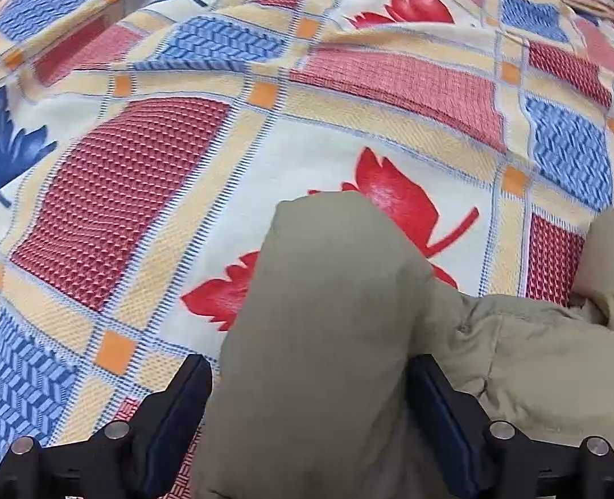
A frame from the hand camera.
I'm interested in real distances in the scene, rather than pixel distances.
Kindly provide the distance between pixel (113, 94) and pixel (208, 301). No need to be exact.
I'd say 19 cm.
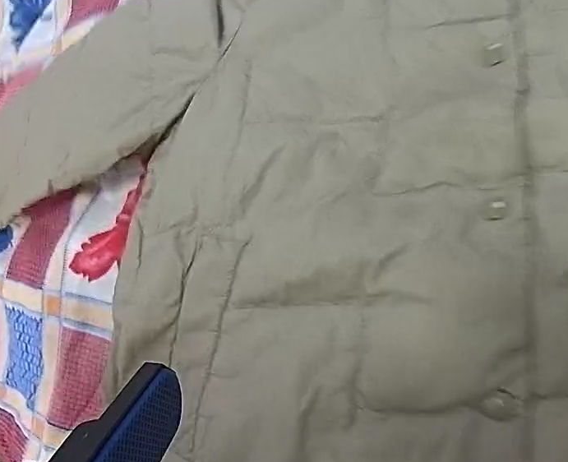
Kindly provide the distance between pixel (278, 20) and pixel (304, 66). No need to be exact.
I'd say 5 cm.
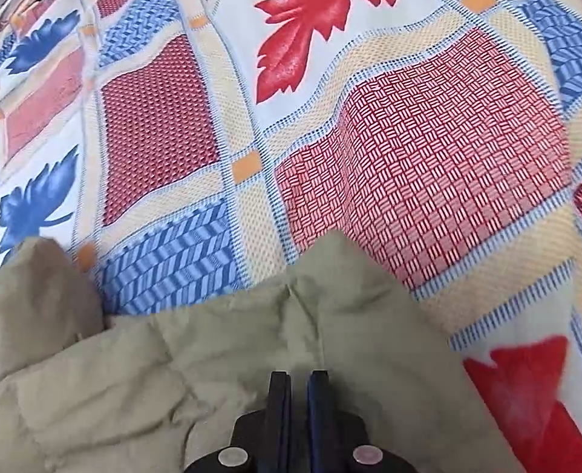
Kindly provide the distance between pixel (434, 156) and pixel (528, 357). No need to be exact.
I'd say 9 cm.
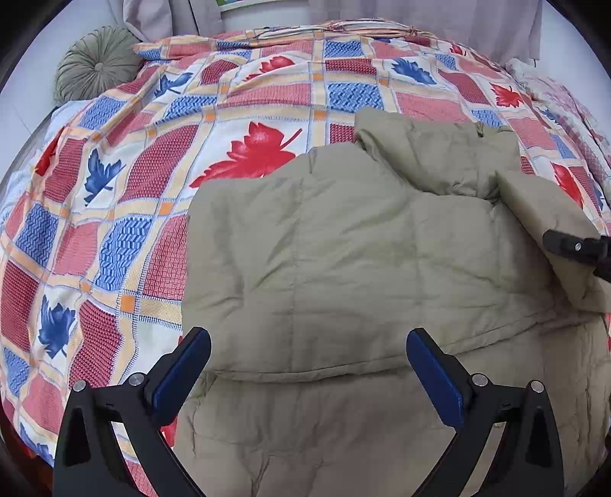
Kindly provide the distance between pixel (167, 330) and pixel (322, 80). No need to be exact.
I'd say 44 cm.
